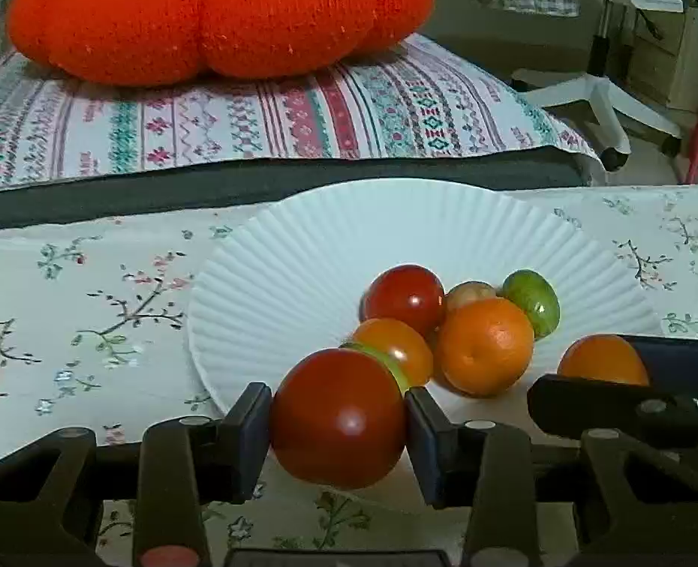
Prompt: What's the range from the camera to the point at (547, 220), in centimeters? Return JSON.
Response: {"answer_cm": 29.7}

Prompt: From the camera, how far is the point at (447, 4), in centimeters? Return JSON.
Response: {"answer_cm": 171.2}

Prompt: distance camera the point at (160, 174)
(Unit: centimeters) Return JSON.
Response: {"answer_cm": 33.6}

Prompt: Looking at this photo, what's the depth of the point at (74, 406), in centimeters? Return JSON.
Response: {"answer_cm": 22.1}

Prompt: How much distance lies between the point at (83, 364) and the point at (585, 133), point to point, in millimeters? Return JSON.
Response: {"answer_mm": 1452}

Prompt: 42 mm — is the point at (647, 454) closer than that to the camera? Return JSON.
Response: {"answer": false}

